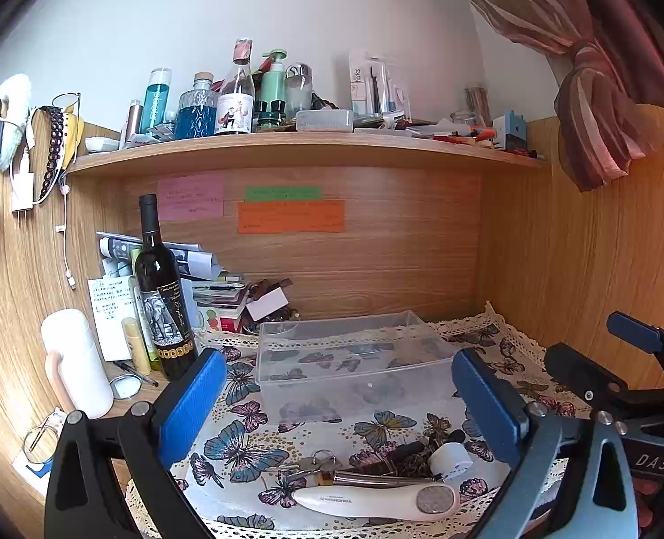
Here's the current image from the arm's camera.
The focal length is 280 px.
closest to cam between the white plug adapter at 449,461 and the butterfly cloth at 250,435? The white plug adapter.
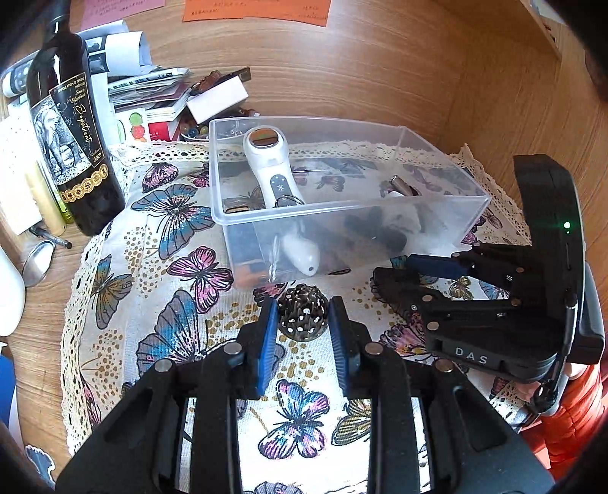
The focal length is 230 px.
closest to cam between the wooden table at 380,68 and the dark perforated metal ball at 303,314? The dark perforated metal ball.
